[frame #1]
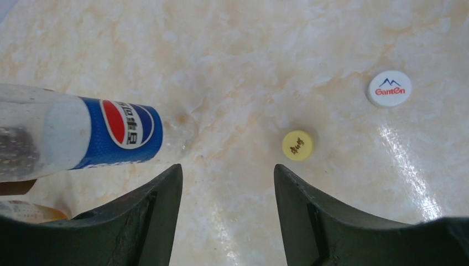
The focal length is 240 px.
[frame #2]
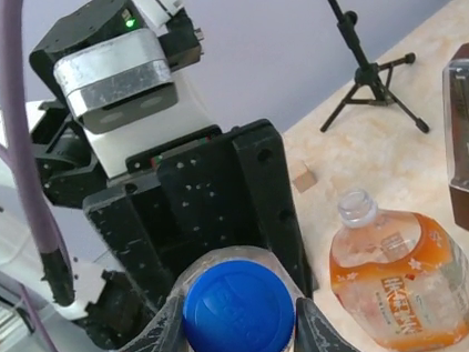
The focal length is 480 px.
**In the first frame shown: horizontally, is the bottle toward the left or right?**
Left

